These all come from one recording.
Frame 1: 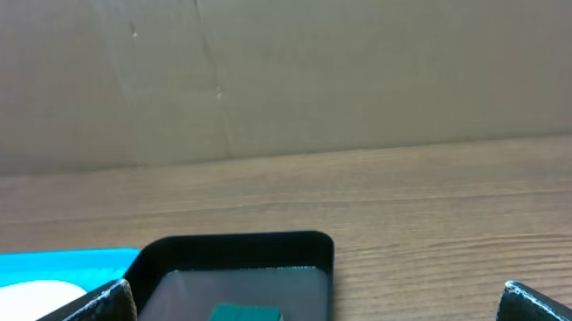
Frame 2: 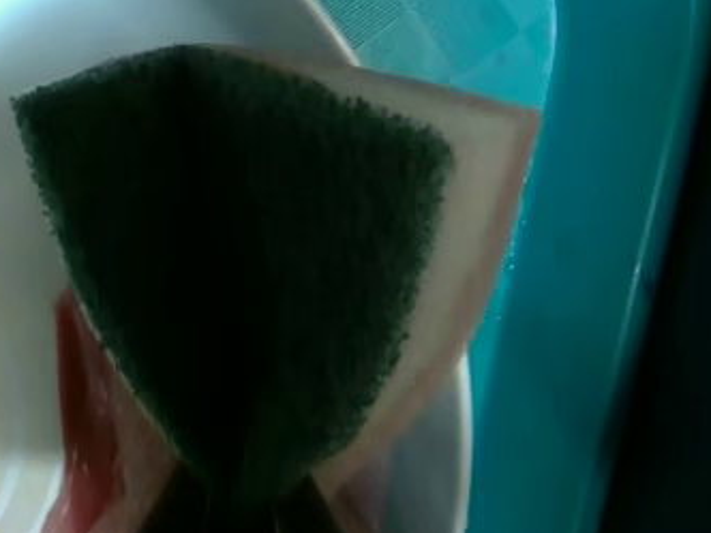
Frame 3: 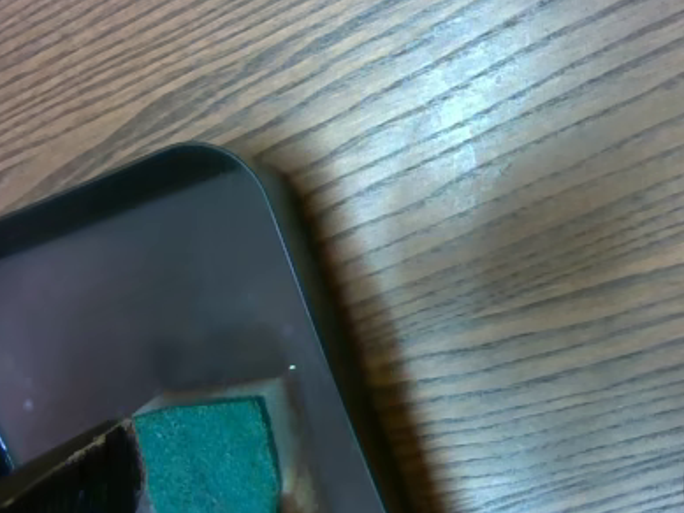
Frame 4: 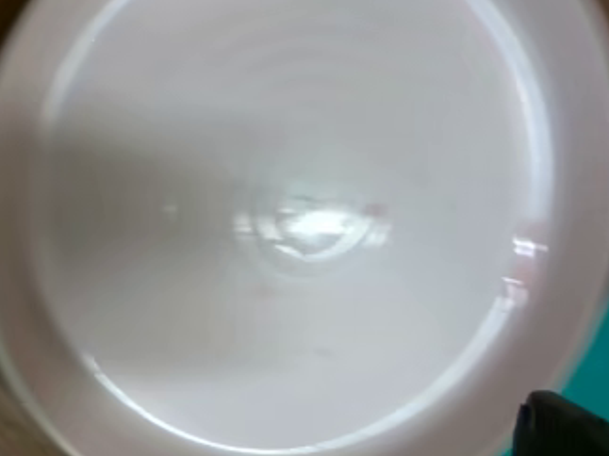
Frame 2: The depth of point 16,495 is 10.9 centimetres.
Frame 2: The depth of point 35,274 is 10.2 centimetres.
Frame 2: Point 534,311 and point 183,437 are 6.4 centimetres apart.
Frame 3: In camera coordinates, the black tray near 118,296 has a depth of 24.5 centimetres.
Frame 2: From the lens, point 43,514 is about 11.0 centimetres away.
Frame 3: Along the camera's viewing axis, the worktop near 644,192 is 18.2 centimetres out.
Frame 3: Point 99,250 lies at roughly 24.3 centimetres from the camera.
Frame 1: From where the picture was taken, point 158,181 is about 61.6 centimetres away.
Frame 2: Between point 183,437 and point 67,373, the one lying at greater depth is point 67,373.
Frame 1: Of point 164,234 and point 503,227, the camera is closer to point 503,227.
